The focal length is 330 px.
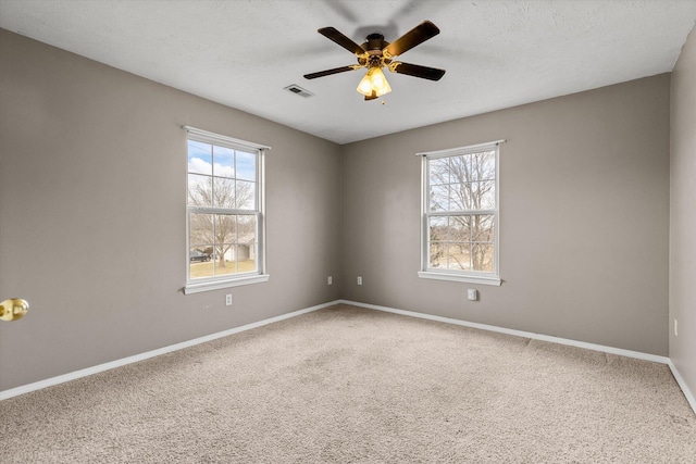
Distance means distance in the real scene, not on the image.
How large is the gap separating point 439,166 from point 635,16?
2.35 meters

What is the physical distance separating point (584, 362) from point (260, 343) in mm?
2959

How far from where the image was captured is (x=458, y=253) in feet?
13.6

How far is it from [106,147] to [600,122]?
440 centimetres

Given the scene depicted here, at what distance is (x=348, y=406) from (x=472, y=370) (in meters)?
1.17

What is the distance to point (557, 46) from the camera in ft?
8.05

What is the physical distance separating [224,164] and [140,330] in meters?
1.86

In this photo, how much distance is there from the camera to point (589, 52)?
100 inches

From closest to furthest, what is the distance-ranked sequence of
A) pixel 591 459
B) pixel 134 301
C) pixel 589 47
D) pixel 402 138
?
pixel 591 459 → pixel 589 47 → pixel 134 301 → pixel 402 138

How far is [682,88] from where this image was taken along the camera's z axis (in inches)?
97.7

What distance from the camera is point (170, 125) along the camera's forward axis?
3166mm

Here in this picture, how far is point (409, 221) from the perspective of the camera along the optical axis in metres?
4.47

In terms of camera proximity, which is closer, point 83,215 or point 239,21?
point 239,21

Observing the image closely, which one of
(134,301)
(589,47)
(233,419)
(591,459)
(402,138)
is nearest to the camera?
(591,459)

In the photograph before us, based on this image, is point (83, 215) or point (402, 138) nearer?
point (83, 215)

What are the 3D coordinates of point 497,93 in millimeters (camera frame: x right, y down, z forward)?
(1479, -1366, 3295)

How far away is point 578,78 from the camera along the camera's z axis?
9.72 ft

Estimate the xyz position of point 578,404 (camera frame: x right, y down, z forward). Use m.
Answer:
(1.52, 1.14, 2.20)

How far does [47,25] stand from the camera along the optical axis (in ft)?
7.27

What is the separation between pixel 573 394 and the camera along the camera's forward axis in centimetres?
232

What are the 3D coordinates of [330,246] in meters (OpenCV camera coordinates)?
(-0.27, 0.21, 5.02)

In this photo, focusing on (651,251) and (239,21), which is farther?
(651,251)

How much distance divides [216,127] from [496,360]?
3.57m
